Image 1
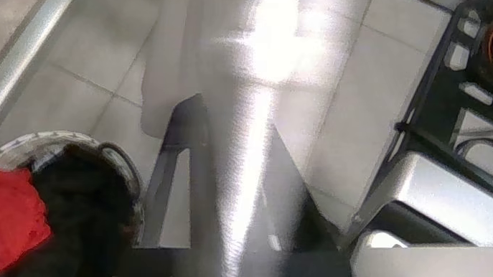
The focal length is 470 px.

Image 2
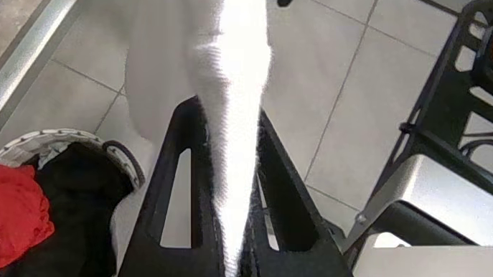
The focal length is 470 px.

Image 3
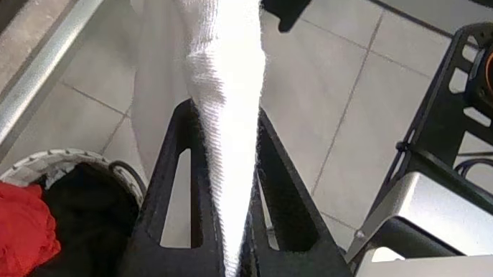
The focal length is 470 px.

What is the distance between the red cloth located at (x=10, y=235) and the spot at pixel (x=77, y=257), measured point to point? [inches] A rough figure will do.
5 in
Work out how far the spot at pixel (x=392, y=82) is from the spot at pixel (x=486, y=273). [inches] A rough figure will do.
53 in
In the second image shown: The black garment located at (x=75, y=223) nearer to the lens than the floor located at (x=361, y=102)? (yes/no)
yes
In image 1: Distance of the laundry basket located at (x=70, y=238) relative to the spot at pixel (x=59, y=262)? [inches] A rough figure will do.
2 in
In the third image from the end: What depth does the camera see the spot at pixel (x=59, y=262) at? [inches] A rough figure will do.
34 in
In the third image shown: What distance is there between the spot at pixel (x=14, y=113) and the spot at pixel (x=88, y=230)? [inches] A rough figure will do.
19 in
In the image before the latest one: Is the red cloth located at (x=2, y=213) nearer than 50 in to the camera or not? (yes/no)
yes
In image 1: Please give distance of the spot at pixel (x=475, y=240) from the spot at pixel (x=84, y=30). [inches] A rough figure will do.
50 in
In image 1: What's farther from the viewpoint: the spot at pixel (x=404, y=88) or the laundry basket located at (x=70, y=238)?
the spot at pixel (x=404, y=88)
